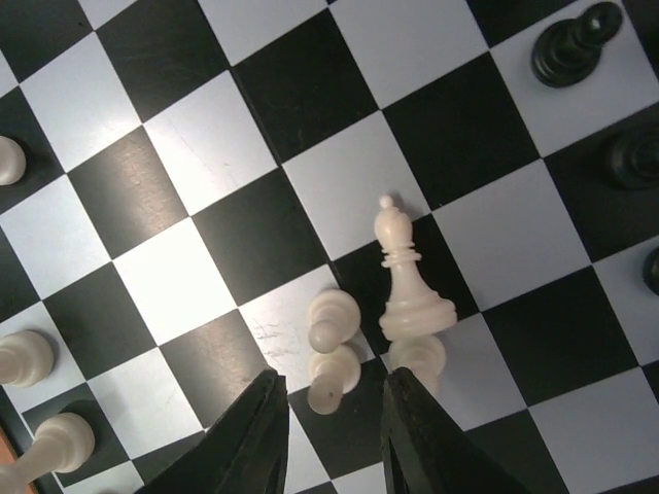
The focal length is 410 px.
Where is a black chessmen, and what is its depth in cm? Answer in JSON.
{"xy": [566, 54], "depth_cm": 9.3}
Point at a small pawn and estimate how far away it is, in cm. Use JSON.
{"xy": [26, 352], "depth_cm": 13.1}
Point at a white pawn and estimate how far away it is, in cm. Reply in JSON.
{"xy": [333, 313], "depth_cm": 11.1}
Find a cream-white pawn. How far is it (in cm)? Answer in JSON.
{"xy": [335, 373], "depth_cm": 10.8}
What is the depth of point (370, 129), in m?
0.11
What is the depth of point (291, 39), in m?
0.11
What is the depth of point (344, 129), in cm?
11.3
